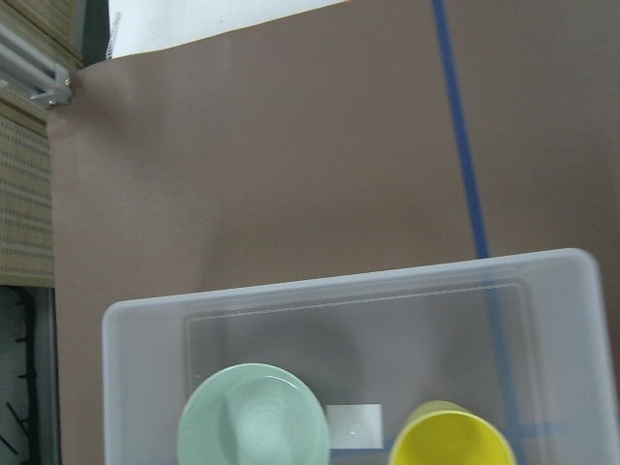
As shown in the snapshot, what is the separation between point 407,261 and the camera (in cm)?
38.8

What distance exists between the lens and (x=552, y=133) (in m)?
0.382

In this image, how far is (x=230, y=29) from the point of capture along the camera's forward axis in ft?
1.497

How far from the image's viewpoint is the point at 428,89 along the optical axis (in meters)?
0.408

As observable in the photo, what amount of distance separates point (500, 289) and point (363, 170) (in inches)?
6.04

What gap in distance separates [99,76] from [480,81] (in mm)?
384

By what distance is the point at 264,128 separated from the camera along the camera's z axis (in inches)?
17.00

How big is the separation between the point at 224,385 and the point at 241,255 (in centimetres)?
11.4

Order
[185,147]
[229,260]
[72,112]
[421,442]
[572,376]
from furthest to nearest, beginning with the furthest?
[72,112] → [185,147] → [229,260] → [421,442] → [572,376]

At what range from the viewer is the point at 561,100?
0.385m

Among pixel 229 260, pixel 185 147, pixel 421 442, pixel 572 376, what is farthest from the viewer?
pixel 185 147

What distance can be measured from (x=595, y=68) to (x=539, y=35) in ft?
0.181

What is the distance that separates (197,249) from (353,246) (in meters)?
0.147

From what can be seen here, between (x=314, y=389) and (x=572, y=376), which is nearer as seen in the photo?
(x=572, y=376)

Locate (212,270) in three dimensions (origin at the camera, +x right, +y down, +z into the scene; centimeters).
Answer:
(-9.1, 3.3, 41.8)

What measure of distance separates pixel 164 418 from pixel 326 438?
0.137 metres

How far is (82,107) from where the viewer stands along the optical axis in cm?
47.4

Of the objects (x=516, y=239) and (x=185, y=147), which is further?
(x=185, y=147)

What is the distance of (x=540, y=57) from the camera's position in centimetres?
39.4

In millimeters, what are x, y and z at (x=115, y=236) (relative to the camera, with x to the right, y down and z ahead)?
(-191, 2, 443)

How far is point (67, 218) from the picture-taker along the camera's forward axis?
0.456 m

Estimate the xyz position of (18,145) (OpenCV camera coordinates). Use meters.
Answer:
(-0.682, -0.209, 1.051)
